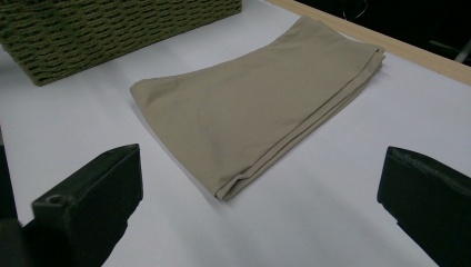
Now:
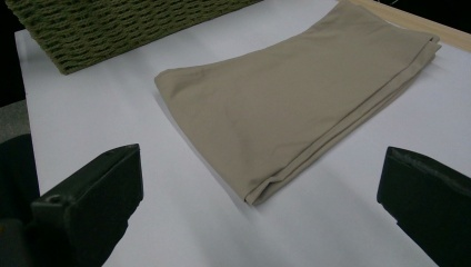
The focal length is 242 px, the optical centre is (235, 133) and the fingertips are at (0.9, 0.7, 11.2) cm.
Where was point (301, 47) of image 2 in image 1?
[267, 57]
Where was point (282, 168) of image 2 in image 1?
[250, 166]
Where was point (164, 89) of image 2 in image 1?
[140, 98]
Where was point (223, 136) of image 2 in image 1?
[196, 139]
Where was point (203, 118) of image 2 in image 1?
[177, 124]
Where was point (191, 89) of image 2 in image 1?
[165, 97]
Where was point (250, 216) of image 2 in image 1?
[221, 210]
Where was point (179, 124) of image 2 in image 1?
[154, 130]
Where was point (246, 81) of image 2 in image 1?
[217, 89]
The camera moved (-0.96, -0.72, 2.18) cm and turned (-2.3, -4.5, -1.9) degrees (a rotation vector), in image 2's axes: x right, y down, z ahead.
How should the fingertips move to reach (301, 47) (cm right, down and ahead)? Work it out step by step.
In image 1: (267, 57)
Lens distortion: small
Without the rotation = (267, 57) rotated by (2.3, 4.5, 1.9) degrees = (290, 46)
Parallax in x = 290 − 301 = -11 px
Pixels from centre = 290 − 235 = 55 px
Depth = (focal length × move right − pixels from centre × move ahead) ÷ parallax = (242 × (-0.96) − 55 × 2.18) ÷ (-11) = (-232.32 − 119.9) ÷ (-11) = -352.22 ÷ (-11) = 32.0 cm
Right of the camera = (x − centre x) × depth ÷ focal length = (301 − 235) × 32.0 ÷ 242 = 8.7 cm
Down from the camera = (y − centre y) × depth ÷ focal length = (47 − 133) × 32.0 ÷ 242 = -11.4 cm
From the fingertips = (right, down, depth) − fingertips = (8.7, -11.4, 32.0) − (0.9, 0.7, 11.2) = (7.8, -12.1, 20.8) cm
Between the fingers? no
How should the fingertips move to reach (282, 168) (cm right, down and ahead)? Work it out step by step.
In image 1: (250, 166)
Lens distortion: small
Without the rotation = (250, 166) rotated by (2.3, 4.5, 1.9) degrees = (268, 157)
Parallax in x = 268 − 282 = -14 px
Pixels from centre = 268 − 235 = 33 px
Depth = (focal length × move right − pixels from centre × move ahead) ÷ parallax = (242 × (-0.96) − 33 × 2.18) ÷ (-14) = (-232.32 − 71.94) ÷ (-14) = -304.26 ÷ (-14) = 21.7 cm
Right of the camera = (x − centre x) × depth ÷ focal length = (282 − 235) × 21.7 ÷ 242 = 4.2 cm
Down from the camera = (y − centre y) × depth ÷ focal length = (168 − 133) × 21.7 ÷ 242 = 3.1 cm
From the fingertips = (right, down, depth) − fingertips = (4.2, 3.1, 21.7) − (0.9, 0.7, 11.2) = (3.3, 2.4, 10.5) cm
Between the fingers? no
